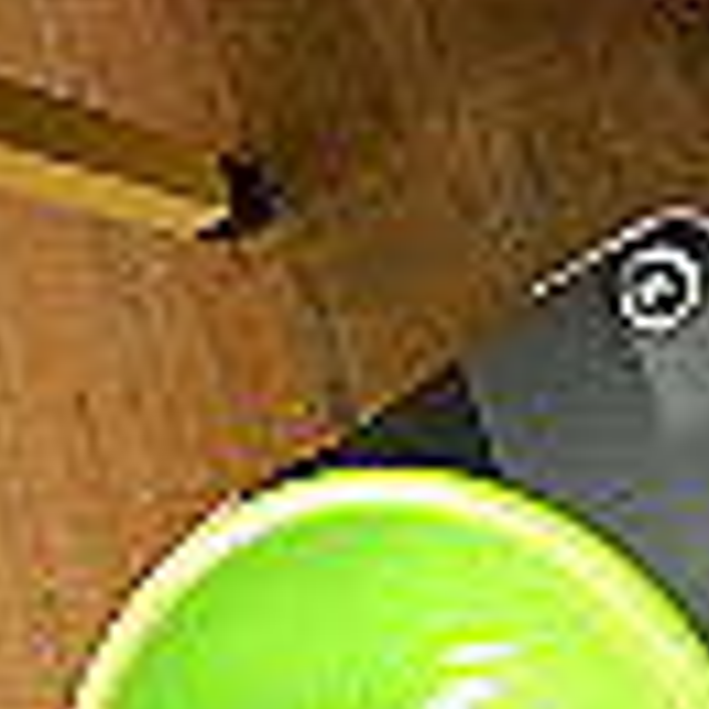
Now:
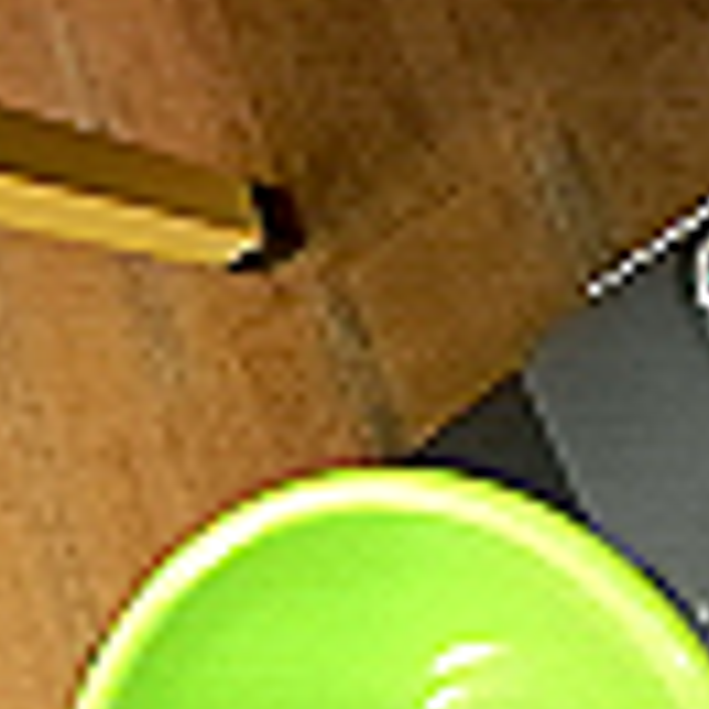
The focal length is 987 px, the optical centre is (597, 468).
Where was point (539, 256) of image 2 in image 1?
[493, 247]
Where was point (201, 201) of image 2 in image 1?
[169, 171]
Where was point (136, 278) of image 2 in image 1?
[104, 239]
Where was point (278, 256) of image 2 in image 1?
[244, 229]
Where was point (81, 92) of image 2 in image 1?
[58, 49]
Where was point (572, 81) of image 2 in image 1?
[533, 87]
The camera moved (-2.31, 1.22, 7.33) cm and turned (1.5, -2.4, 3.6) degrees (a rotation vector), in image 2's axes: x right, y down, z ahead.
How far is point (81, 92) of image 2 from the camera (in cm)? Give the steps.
Same point in image 1: (58, 49)
Lens distortion: small
Corrected for the turn = (58, 49) rotated by (-1.5, 2.4, -3.6) degrees = (92, 120)
Disparity in y = 120 - 92 = 28 px
Pixels from centre = 120 - 468 = -348 px
Depth = (focal length * move down - pixels from centre * move ahead) / disparity = (987 * 1.22 - (-348) * 7.33) / 28 = (1204.14 - (-2550.84)) / 28 = 3754.98 / 28 = 134.1 cm
